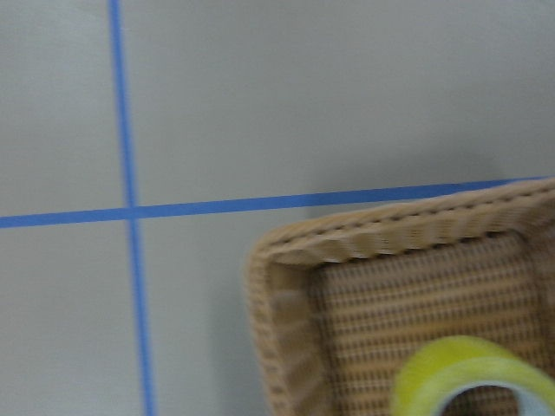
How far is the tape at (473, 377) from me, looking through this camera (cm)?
25.9 centimeters
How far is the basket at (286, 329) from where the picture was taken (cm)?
29.3 centimeters
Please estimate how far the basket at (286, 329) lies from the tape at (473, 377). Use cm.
12.6 centimeters
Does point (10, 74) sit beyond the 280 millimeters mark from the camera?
yes
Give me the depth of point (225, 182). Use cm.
36.0 centimeters
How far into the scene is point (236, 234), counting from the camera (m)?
0.356 meters
